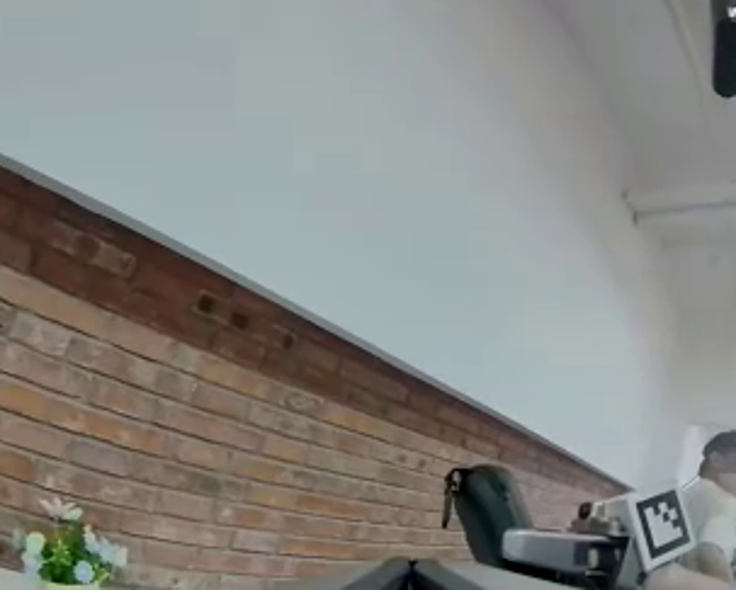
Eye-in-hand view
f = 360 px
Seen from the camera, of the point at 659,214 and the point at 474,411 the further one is the point at 659,214.
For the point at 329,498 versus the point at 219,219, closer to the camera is the point at 219,219.
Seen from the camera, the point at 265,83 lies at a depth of 26.7in.
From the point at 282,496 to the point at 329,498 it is 5.2in.
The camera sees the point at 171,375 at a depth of 26.4in.
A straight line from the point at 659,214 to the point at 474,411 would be 63.5in long.
